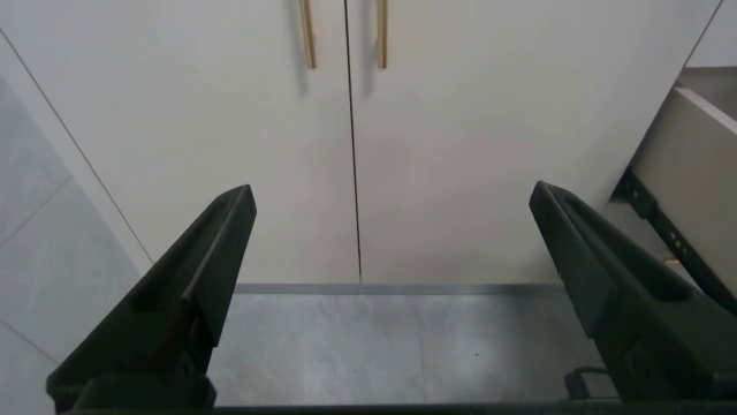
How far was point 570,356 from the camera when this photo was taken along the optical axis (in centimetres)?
76.4

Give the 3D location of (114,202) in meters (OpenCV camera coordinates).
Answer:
(-0.422, -0.017, 0.620)

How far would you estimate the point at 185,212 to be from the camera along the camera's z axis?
0.63m

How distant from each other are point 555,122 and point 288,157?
14.81 inches

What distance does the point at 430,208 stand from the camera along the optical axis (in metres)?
0.62

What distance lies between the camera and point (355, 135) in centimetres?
51.9

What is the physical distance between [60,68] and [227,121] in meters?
0.21

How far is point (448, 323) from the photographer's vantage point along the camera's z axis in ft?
2.74

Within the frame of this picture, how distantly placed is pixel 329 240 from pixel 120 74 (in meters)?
0.39

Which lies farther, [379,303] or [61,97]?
[379,303]

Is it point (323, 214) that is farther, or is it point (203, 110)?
point (323, 214)

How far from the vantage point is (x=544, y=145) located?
52.5cm

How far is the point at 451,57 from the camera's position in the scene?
0.44m

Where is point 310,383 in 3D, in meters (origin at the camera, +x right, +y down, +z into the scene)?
(-0.111, 0.342, 0.744)

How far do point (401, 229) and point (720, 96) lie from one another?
1.565 ft

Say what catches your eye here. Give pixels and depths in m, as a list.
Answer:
- cabinet doors (344, 127): 0.510 m

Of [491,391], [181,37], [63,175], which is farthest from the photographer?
[491,391]

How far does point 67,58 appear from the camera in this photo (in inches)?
17.66
